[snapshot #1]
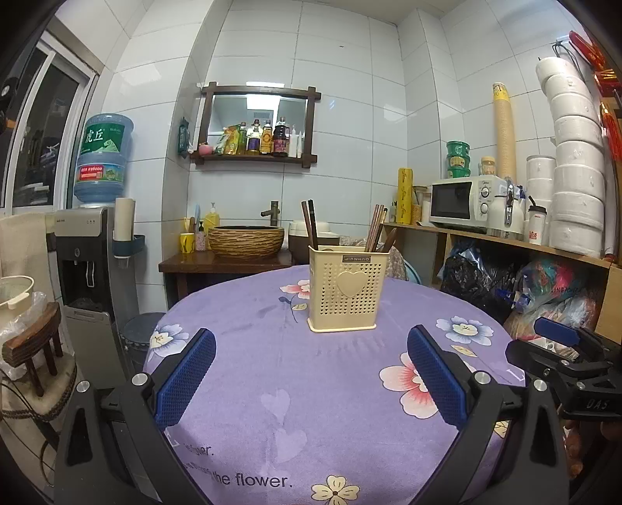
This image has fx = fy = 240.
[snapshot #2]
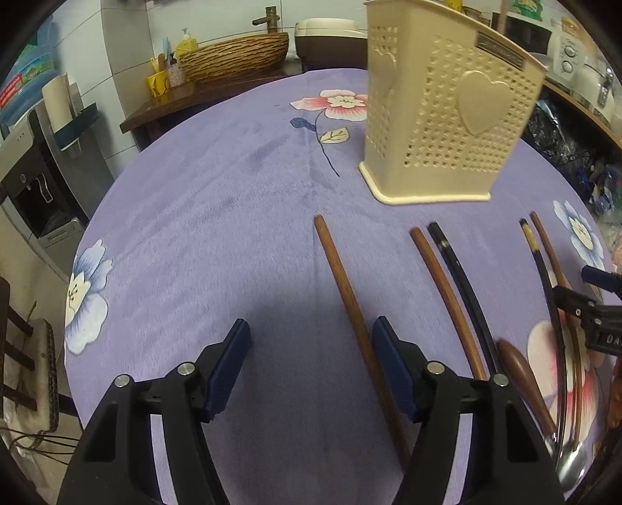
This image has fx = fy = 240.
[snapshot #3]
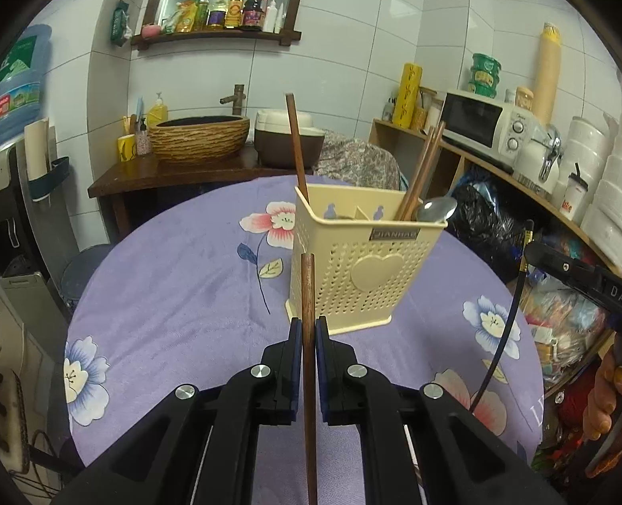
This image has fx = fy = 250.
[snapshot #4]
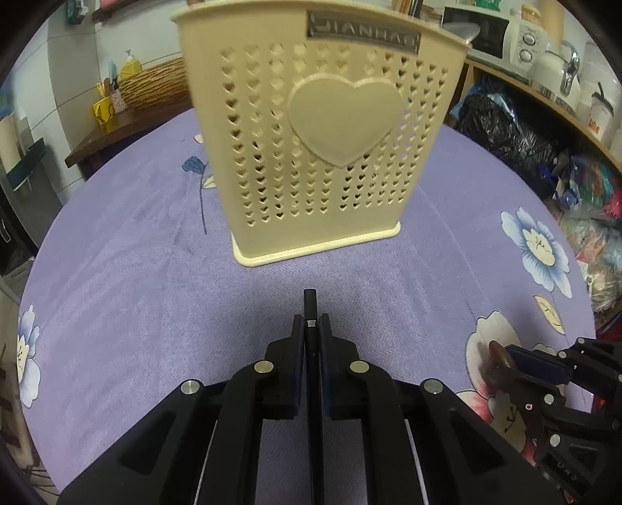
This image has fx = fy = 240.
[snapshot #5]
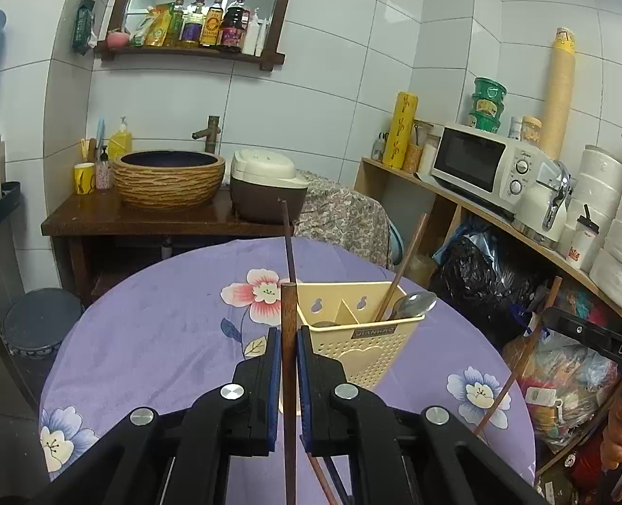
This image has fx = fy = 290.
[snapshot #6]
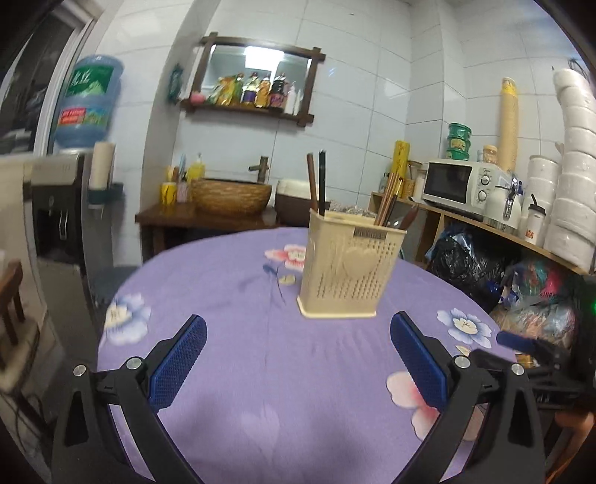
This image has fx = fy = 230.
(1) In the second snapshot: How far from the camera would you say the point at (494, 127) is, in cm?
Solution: 11.7 cm
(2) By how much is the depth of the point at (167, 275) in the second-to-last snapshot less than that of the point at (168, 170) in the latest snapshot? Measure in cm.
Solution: 56.1 cm
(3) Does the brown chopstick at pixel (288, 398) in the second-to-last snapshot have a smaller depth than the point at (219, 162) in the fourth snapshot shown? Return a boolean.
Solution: False
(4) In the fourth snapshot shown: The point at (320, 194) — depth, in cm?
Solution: 13.1 cm
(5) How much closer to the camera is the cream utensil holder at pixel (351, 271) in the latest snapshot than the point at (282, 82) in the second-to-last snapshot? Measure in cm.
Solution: 76.9 cm
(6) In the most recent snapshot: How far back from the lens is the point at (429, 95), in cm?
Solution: 106.9 cm
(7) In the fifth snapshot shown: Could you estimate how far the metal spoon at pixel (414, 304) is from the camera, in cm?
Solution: 30.9 cm
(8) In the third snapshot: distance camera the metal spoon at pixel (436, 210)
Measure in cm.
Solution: 22.6 cm
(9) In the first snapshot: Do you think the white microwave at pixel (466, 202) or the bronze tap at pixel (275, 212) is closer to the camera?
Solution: The white microwave
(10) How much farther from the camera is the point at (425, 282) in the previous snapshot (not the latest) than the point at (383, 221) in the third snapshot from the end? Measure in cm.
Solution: 102.6 cm
